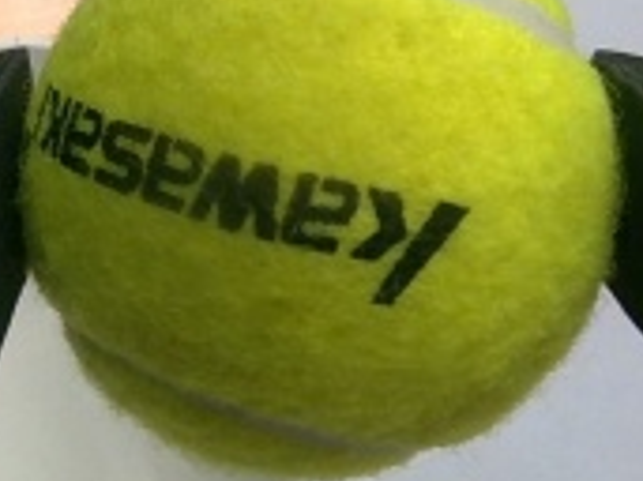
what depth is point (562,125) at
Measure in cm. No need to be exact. 9cm
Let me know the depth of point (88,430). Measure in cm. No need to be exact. 25cm
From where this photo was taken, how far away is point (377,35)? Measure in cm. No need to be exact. 8cm
